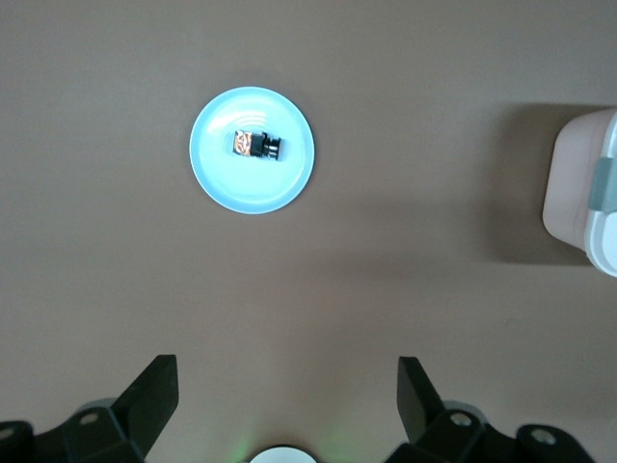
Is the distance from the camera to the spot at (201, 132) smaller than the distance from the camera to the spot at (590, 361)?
yes
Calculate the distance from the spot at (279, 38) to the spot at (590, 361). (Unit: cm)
approximately 77.3cm
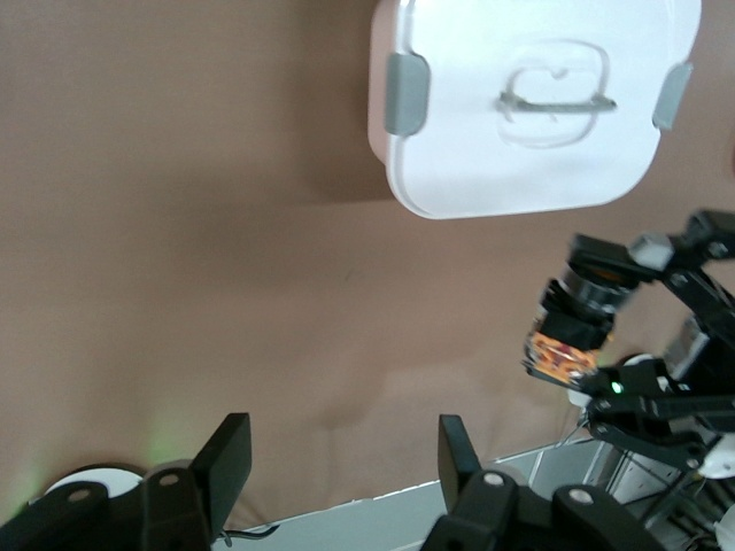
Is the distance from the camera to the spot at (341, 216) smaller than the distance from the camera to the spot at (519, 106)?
no
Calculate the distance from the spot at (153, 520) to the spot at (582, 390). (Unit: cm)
approximately 21.4cm
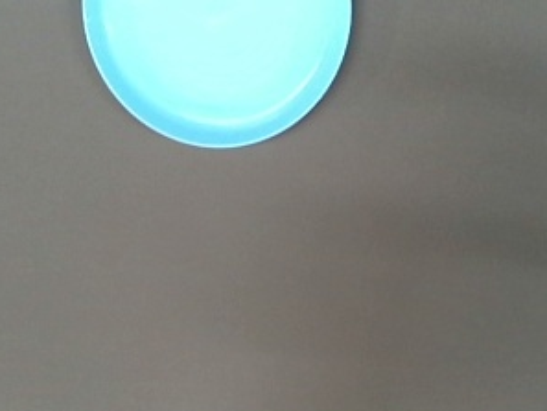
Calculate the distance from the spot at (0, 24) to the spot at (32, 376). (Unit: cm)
approximately 30.0cm
